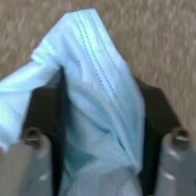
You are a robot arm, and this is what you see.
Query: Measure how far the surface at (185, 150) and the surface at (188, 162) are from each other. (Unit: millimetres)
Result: 4 millimetres
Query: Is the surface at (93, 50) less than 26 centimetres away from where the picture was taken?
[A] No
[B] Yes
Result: [B] Yes
